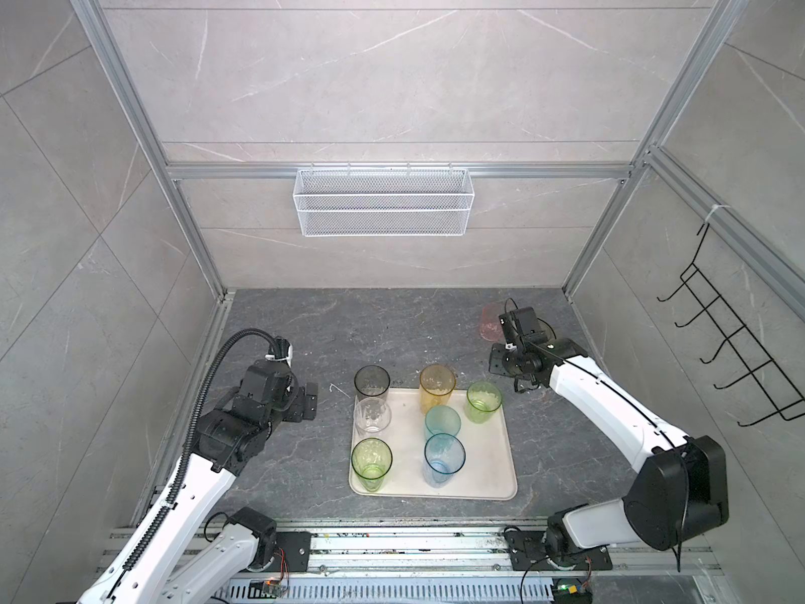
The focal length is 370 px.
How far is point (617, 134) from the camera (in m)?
0.894
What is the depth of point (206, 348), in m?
1.127
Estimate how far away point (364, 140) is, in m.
0.899
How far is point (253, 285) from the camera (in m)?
1.264
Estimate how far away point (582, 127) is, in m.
0.881
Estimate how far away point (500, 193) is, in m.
1.002
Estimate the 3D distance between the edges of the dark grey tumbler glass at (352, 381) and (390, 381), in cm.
8.8
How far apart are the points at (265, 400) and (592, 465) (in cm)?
78.0
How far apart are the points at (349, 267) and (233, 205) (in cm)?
39.0
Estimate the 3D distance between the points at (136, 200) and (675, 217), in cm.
124.7
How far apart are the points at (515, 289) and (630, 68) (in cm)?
63.4
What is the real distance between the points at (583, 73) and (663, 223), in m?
0.396
